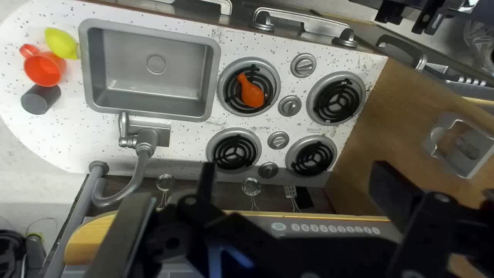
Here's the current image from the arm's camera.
Question: When the red cup and the faucet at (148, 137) are slid together sideways, which edge of the faucet makes contact, left or right?
[A] left
[B] right
Answer: A

Question: Shooting from very close at one fixed distance, which of the gray sink basin at (149, 66) or the red cup would need fewer photos stitched together to cover all of it?
[A] the gray sink basin
[B] the red cup
Answer: B

Question: Sweeping across the picture rightward, which of the faucet or the red cup gets touched last?
[A] the faucet
[B] the red cup
Answer: A

Question: Would the claim that the red cup is smaller than the gray sink basin at (149, 66) be incorrect for the real objects?
[A] yes
[B] no
Answer: B

Question: Compared with the faucet, does the red cup have more room between it and the photo's top edge?
[A] no
[B] yes
Answer: A

